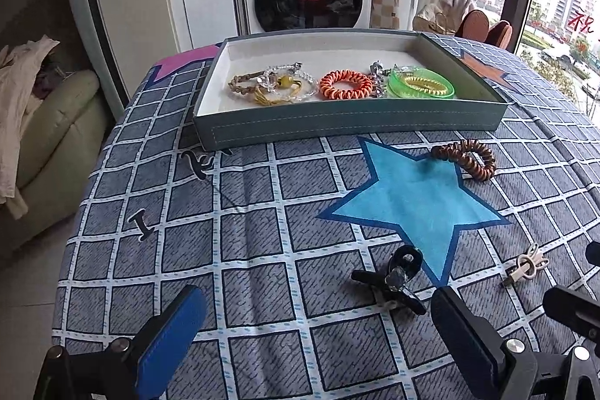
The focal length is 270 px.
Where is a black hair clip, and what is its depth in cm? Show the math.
Location: (406, 261)
Endpoints: (385, 300), (411, 245)
Span in pixels = sqrt((411 - 385)**2 + (300 - 245)**2) = 61 px
Physical span ~ 3.1 cm
Distance = focal length * physical span / span in pixels = 270 * 3.1 / 61 = 13.7 cm
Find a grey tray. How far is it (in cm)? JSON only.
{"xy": [228, 119], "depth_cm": 18.7}
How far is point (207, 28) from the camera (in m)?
0.958
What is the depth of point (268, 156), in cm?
20.3
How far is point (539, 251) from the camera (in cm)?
14.9
